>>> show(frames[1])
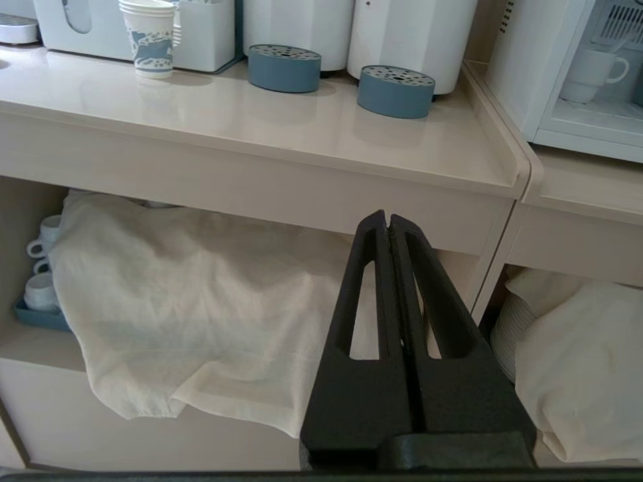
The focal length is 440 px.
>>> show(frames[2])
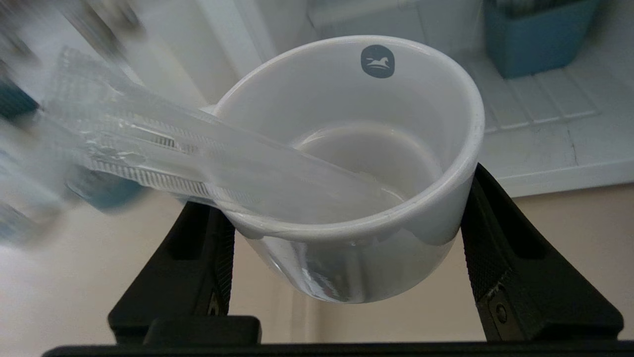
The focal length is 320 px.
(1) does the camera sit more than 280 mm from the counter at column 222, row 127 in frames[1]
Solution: yep
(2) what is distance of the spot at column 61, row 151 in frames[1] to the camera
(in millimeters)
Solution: 569
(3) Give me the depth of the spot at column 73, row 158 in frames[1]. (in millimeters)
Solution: 571
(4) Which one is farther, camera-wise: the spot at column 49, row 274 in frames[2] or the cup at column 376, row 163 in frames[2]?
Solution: spot at column 49, row 274 in frames[2]
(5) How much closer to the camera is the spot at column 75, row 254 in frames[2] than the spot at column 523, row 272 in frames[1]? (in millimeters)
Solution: 286
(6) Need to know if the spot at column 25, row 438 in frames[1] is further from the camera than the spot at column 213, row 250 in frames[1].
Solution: yep
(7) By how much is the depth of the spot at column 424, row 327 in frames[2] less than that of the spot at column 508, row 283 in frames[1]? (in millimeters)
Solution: 497
